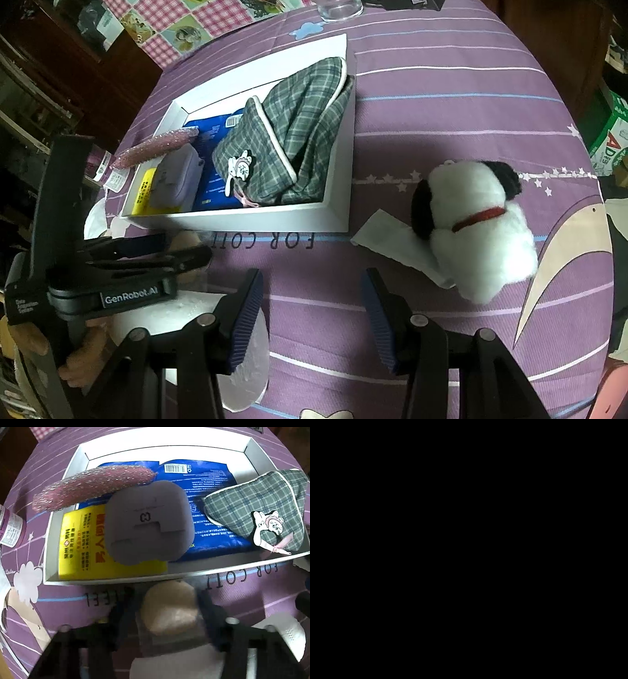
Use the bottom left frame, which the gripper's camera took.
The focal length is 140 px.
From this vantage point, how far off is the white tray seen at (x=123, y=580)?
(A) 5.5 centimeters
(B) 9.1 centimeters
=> (B)
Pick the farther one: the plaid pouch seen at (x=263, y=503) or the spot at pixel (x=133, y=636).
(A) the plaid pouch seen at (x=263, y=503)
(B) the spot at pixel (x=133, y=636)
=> (B)
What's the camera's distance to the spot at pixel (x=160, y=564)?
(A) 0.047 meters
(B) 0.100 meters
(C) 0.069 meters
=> (B)
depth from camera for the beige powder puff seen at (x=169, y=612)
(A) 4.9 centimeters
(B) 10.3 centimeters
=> (B)
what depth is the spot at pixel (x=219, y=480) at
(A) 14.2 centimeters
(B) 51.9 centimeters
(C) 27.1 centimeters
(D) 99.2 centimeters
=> (A)
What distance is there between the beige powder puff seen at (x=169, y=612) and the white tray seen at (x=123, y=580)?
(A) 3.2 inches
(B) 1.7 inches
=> (B)
